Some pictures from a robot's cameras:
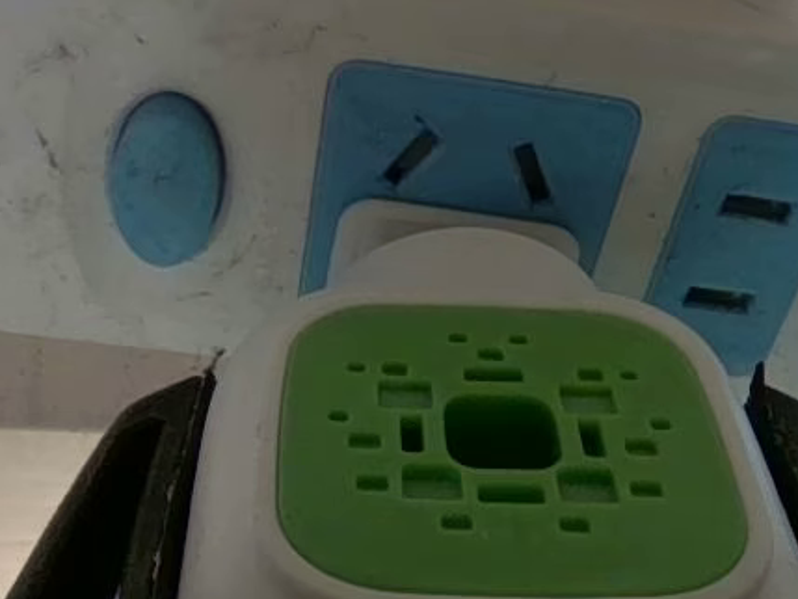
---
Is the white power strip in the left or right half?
right
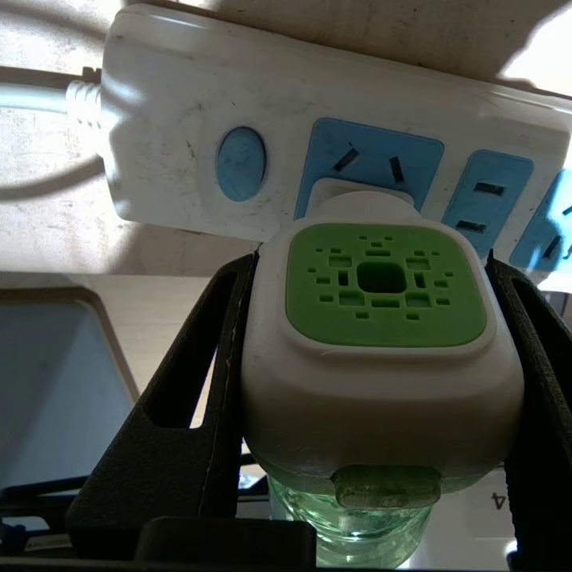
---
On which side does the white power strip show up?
left
